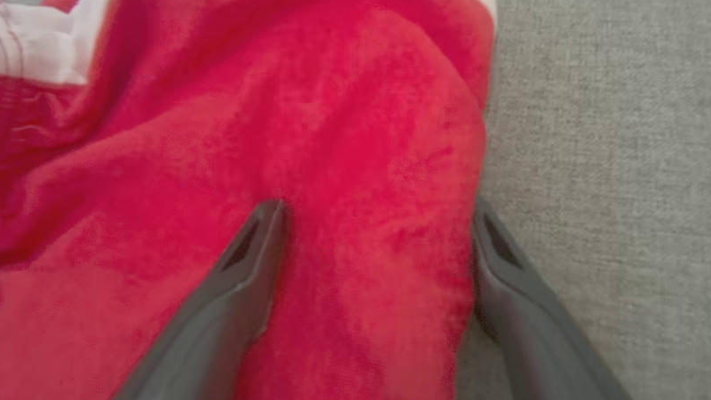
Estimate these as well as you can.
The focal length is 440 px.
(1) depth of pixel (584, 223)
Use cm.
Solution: Approx. 9.4 cm.
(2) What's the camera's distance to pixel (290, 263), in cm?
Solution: Approx. 10.5 cm.
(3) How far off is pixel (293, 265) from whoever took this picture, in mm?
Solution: Approx. 104 mm.
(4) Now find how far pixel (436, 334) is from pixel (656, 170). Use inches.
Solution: Approx. 2.5 in.
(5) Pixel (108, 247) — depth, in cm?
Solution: Approx. 11.5 cm.
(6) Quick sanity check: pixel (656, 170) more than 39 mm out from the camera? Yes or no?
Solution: Yes.
